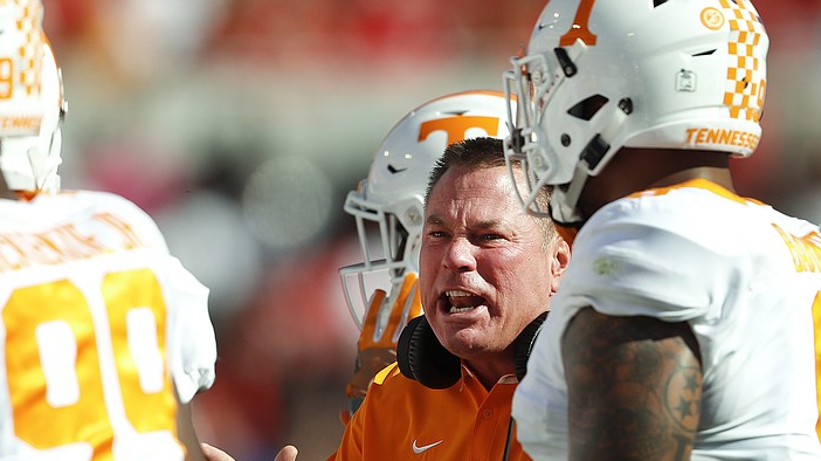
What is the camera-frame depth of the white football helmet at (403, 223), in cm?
1457.4
